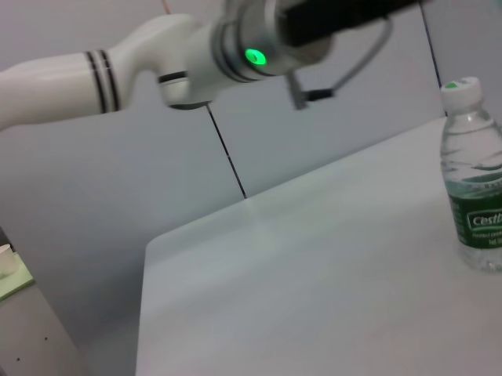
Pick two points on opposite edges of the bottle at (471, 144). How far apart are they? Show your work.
Real size ≈ 18.1 cm
Endpoints: (471, 77), (471, 266)
Size in pixels = 266 − 77 = 189 px
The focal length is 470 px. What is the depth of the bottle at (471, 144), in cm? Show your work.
Distance from the camera = focal length × real size / size in pixels = 470 × 18.1 / 189 = 45.0 cm
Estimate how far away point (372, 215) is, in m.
0.636
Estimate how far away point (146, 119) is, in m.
0.815
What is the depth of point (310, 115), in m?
0.855
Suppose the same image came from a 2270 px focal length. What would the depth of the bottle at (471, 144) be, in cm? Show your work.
Distance from the camera = focal length × real size / size in pixels = 2270 × 18.1 / 189 = 217.4 cm
